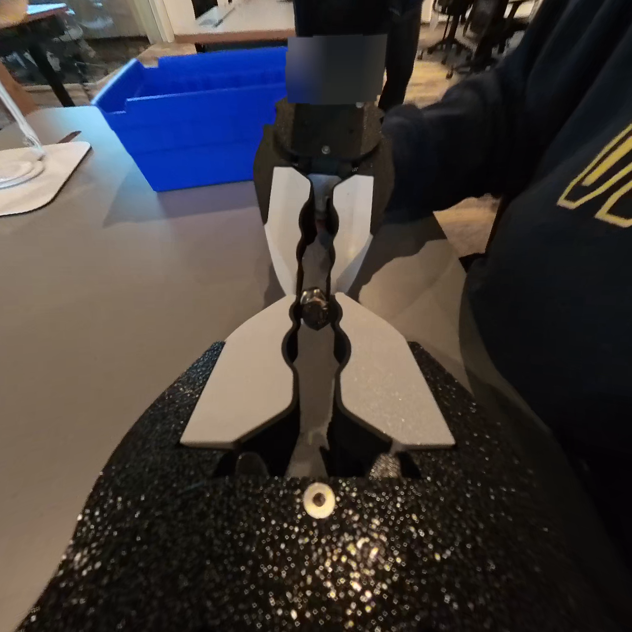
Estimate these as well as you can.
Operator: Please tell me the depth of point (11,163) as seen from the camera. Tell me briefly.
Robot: Point (11,163) sits about 0.409 meters away.
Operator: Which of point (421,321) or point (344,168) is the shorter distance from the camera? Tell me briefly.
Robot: Point (344,168).
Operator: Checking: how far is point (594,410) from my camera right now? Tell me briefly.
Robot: Estimated at 0.130 meters.
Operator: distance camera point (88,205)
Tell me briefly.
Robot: Maybe 0.354 meters.
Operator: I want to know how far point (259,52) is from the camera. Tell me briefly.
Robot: I'd estimate 0.415 meters.
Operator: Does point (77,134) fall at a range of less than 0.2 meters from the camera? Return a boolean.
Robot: False
